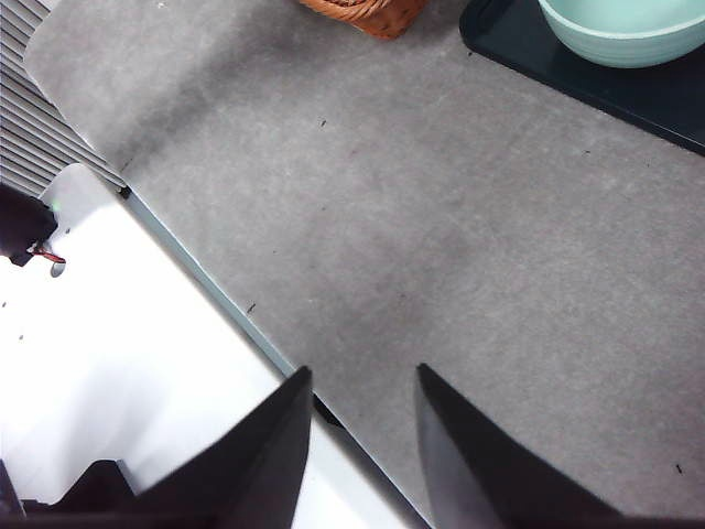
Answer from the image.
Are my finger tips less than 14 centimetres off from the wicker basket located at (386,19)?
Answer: no
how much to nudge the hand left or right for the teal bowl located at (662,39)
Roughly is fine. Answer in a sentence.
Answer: The lateral move that lines the hand up with the teal bowl located at (662,39) is 15 centimetres right.
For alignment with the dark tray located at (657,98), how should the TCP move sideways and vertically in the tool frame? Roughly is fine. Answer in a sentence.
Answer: To point right at the dark tray located at (657,98), I need to shift 18 centimetres right and 6 centimetres up.
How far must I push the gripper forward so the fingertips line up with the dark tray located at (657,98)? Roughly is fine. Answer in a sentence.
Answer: To be level with the dark tray located at (657,98), the gripper must still advance 21 centimetres.
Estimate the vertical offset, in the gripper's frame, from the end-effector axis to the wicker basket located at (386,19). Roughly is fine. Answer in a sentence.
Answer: In the gripper's frame, the vertical correction needed to align with the wicker basket located at (386,19) is 11 centimetres up.
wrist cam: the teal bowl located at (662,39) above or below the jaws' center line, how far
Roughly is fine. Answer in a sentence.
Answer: Looking through the wrist camera, the vertical separation between the gripper's forward line and the teal bowl located at (662,39) is 9 centimetres up.
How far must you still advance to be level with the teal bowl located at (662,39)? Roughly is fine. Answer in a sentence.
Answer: The along-axis distance from the fingertips to the teal bowl located at (662,39) works out to 18 centimetres.
